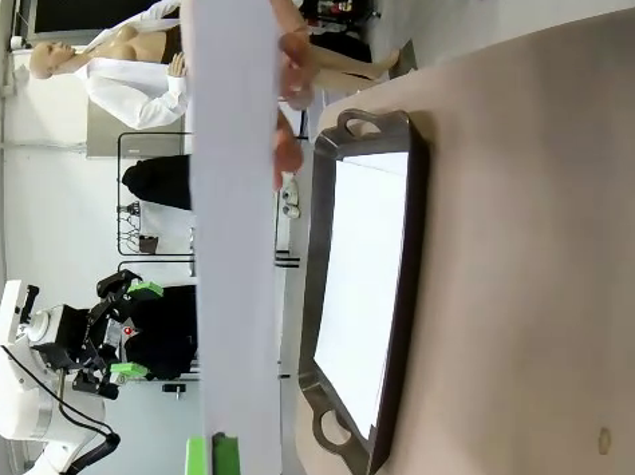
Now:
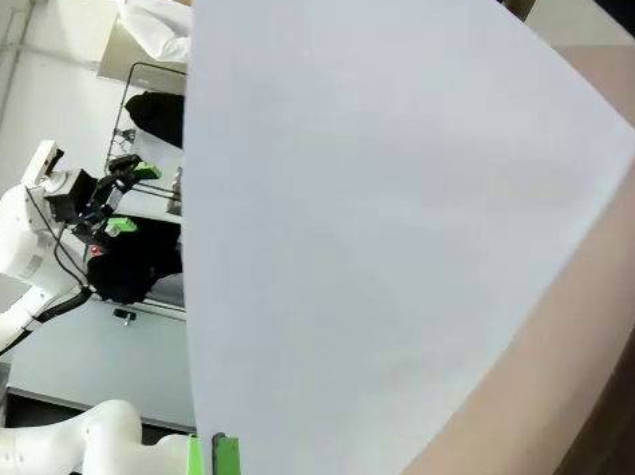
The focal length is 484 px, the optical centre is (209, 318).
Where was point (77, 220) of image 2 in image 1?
[75, 366]
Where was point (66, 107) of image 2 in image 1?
[63, 196]
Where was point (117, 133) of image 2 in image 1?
[121, 210]
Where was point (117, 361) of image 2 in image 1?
[178, 436]
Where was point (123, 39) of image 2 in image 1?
[100, 114]
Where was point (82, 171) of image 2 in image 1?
[66, 308]
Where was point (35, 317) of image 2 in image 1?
[63, 473]
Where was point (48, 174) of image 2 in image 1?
[26, 321]
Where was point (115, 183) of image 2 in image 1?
[110, 313]
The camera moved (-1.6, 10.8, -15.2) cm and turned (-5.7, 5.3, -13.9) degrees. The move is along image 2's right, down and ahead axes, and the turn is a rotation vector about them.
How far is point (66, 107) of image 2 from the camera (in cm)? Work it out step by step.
Same point in image 1: (63, 196)
Lens distortion: too large to triangulate
Estimated depth: about 397.5 cm
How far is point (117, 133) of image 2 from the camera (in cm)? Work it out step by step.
Same point in image 1: (121, 210)
Lens distortion: too large to triangulate
Estimated depth: about 409.8 cm
